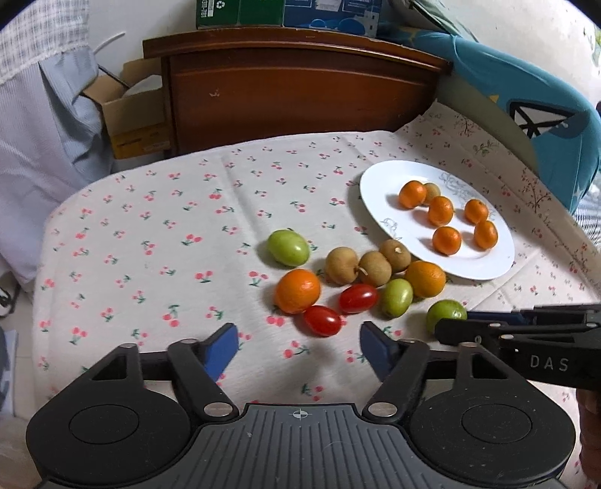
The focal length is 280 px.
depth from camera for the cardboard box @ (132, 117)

The depth is 16.0 in.

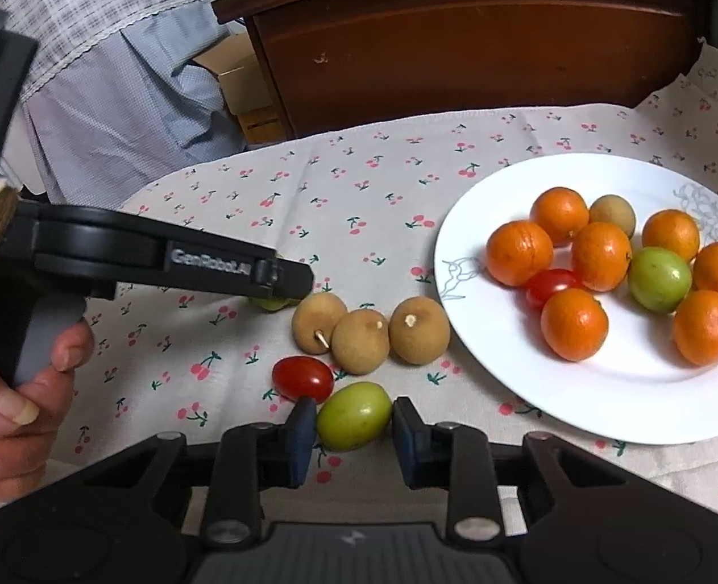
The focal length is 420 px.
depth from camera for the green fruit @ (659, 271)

The depth is 6.1 in.

